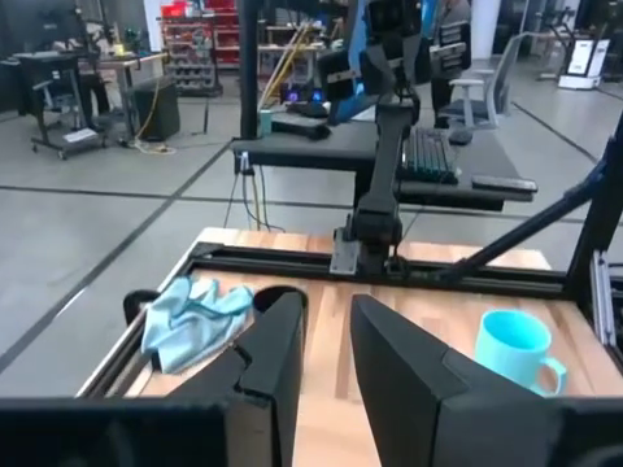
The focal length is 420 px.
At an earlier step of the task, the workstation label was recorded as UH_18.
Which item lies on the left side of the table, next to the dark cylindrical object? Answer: A light blue cloth
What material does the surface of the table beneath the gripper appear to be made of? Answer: Light-coloured wood
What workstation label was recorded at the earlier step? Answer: The recorded workstation label was UH_18.
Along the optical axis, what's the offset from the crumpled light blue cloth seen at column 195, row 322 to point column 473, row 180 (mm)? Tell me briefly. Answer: Point column 473, row 180 is 361 mm farther back.
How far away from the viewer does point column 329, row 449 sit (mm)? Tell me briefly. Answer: It's 510 mm away.
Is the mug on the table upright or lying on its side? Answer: Upright
